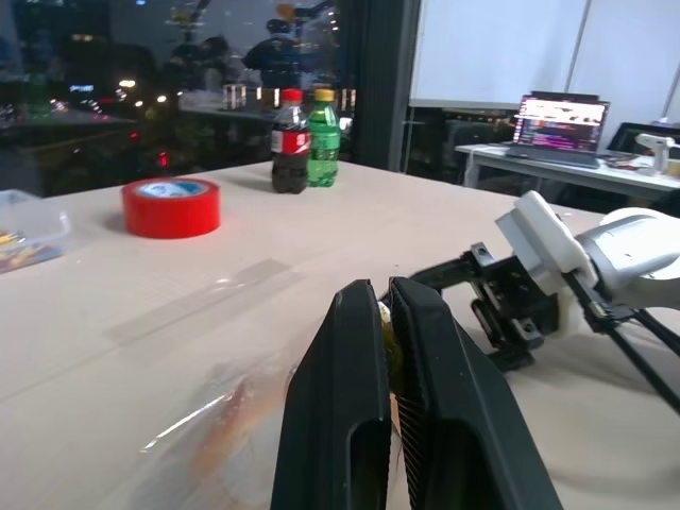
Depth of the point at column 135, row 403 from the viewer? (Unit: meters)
The point at column 135, row 403 sits about 0.230 meters away.
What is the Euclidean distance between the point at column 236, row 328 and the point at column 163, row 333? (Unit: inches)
About 2.0 inches, straight-line.
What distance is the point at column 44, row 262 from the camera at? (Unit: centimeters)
I'd say 38.9 centimeters.
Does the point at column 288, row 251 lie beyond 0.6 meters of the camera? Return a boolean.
False
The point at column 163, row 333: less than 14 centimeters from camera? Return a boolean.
False
